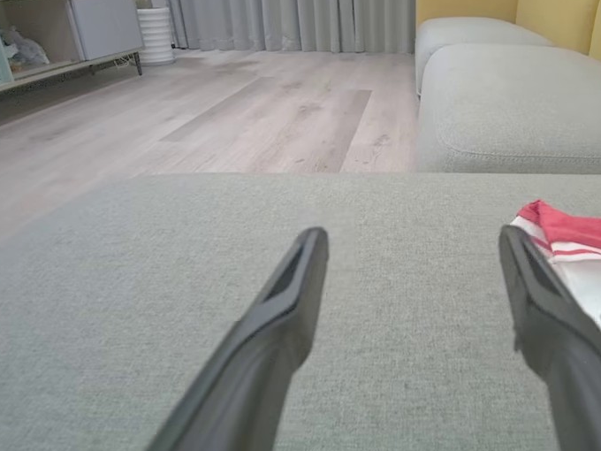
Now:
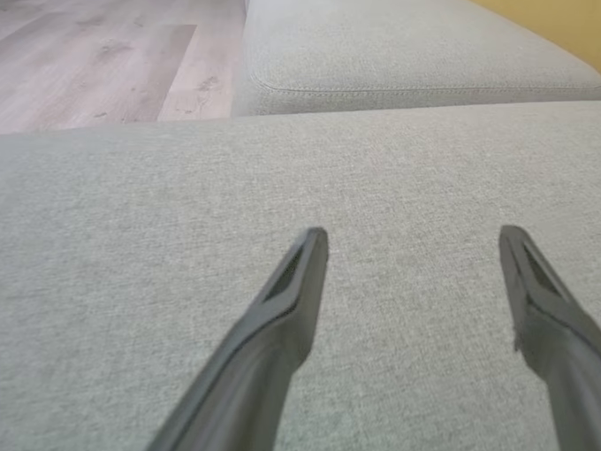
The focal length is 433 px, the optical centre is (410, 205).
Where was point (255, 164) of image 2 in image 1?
[470, 208]
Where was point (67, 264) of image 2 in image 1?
[371, 257]
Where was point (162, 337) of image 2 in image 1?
[436, 304]
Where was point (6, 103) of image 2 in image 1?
[233, 146]
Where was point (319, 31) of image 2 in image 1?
[494, 105]
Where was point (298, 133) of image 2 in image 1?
[495, 189]
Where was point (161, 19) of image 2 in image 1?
[344, 84]
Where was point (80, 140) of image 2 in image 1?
[347, 181]
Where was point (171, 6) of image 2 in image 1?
[352, 73]
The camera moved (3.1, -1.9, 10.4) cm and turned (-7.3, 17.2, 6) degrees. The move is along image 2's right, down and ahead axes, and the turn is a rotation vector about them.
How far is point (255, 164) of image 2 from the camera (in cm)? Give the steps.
Match in image 1: (470, 208)
Lens distortion: small
Corrected for the turn = (470, 208) rotated by (7.3, -17.2, -6) degrees = (336, 153)
Shift in x = 336 - 255 = 81 px
Pixels from centre = 336 - 410 = -74 px
Depth = (focal length * move right - pixels from centre * move ahead) / shift = (433 * 3.1 - (-74) * 10.4) / 81 = (1342.3 - (-769.6)) / 81 = 2111.9 / 81 = 26.1 cm
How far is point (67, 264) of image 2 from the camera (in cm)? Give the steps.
Match in image 1: (371, 257)
Lens distortion: too large to triangulate
Depth ≈ 17.7 cm
